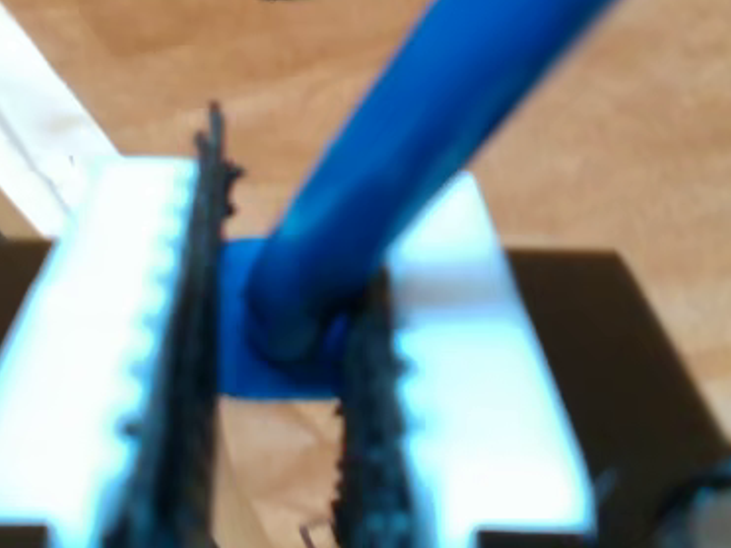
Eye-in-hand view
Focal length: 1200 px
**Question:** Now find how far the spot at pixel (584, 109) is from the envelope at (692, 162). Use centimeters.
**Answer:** 4.2

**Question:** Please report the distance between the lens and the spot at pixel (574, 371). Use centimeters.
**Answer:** 8.3

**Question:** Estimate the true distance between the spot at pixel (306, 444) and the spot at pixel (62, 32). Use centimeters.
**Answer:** 18.6

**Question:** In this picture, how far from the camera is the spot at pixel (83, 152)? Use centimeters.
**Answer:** 38.1

